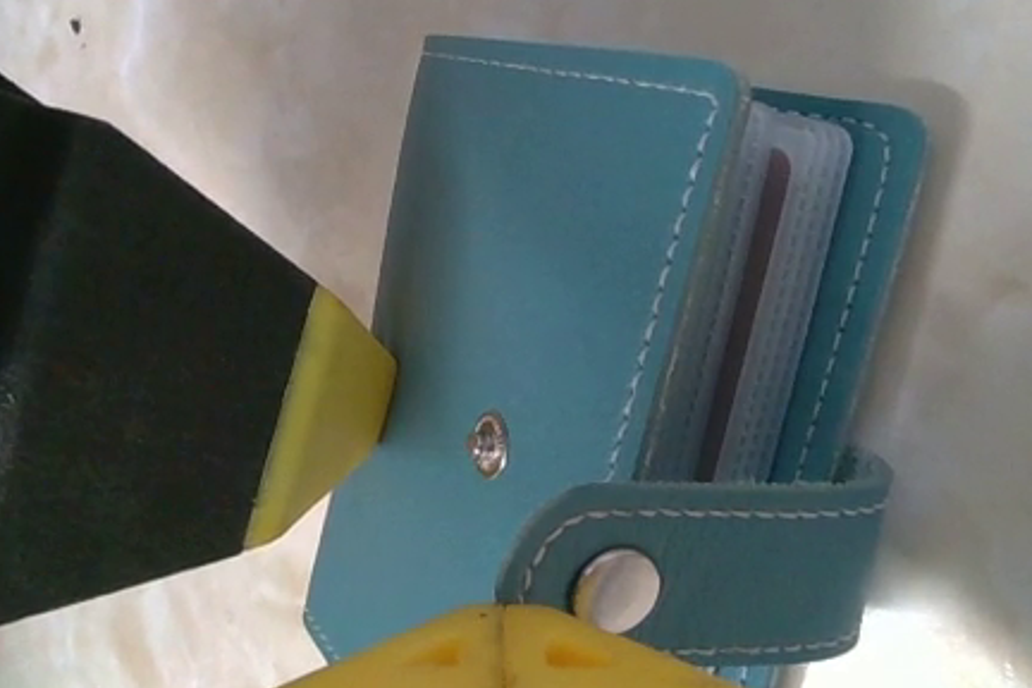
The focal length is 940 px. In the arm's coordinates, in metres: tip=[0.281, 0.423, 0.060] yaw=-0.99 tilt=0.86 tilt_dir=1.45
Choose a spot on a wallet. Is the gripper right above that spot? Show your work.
Wallet: pixel (641, 247)
Where the gripper would land: (737, 570)
Gap right in the picture: about 0.005 m, ignoring height (the point only appears left of the landing spot because of the viewpoint)
Gap up in the picture: about 0.042 m
Picture right, in the arm's axes = (cos(yaw), sin(yaw)) = (cos(-0.99), sin(-0.99)) = (0.549, -0.836)
Picture up, in the arm's axes = (-sin(yaw), cos(yaw)) = (0.836, 0.549)
Move = gap right * picture right + gap up * picture up = 0.005 * (0.549, -0.836) + 0.042 * (0.836, 0.549) = (0.038, 0.019) m
Goal = tip + move = (0.281, 0.423) + (0.038, 0.019) = (0.319, 0.442) m
Length of the move = sqrt(0.038^2 + 0.019^2) = 0.042 m
Lined up (within 0.02 m)? 0.042 >= 0.02, so no
